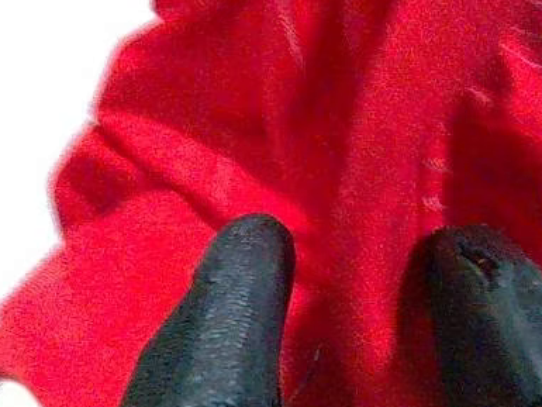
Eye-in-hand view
For this image, determine the depth of point [524, 76].
1: 10.2cm
2: 3.5cm
3: 6.0cm
1
How distant is point [242, 330] from point [524, 76]?
1: 7.3cm
2: 56.2cm
3: 28.4cm
4: 14.4cm
1
So is point [524, 335] further from the camera than 10cm, would you say?
1: Yes
2: No
2
Straight-line distance, point [524, 335] to point [362, 338]?
2.8cm.
